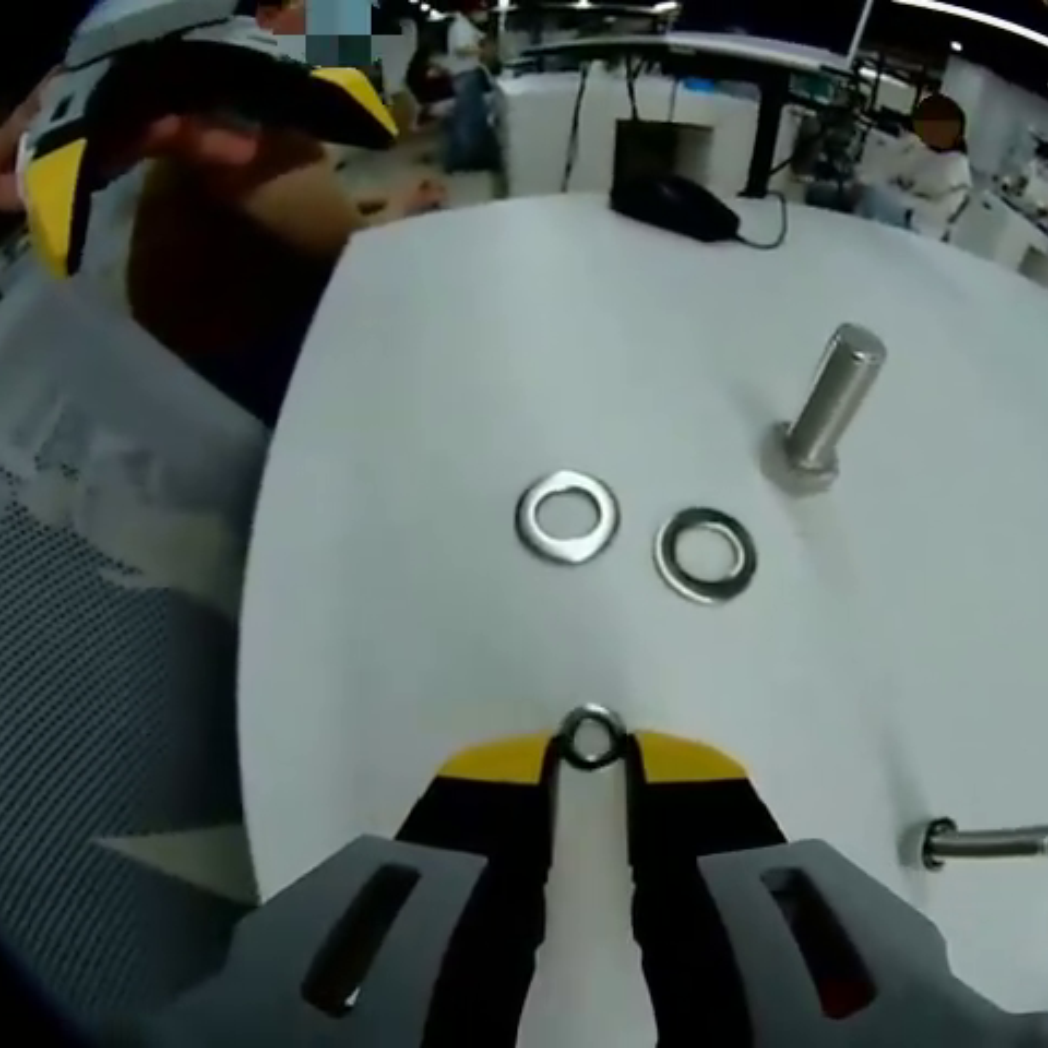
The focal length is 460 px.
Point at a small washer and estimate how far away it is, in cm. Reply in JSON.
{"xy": [704, 590], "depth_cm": 14.6}
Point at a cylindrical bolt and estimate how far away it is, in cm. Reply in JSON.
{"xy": [854, 354], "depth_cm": 11.5}
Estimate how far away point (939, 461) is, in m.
0.178
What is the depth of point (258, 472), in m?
0.201
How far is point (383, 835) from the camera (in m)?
0.107
